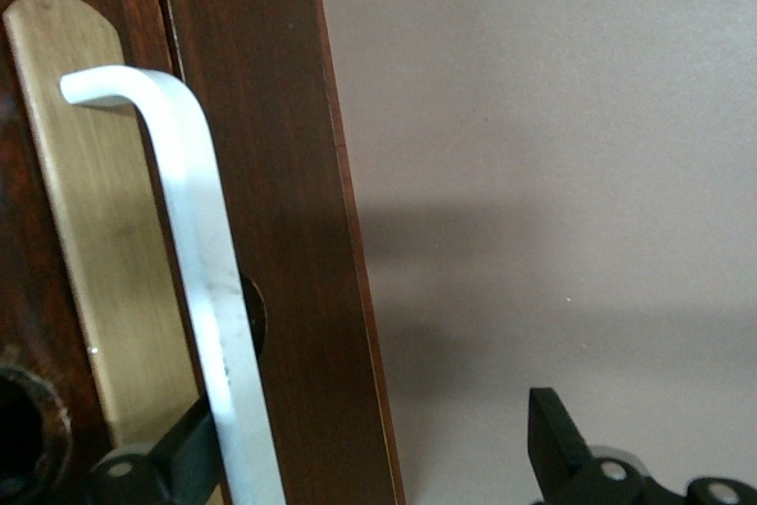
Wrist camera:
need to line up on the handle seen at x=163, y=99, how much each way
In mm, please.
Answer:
48 millimeters left / 96 millimeters up
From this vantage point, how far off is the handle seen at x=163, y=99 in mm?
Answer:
115 millimeters
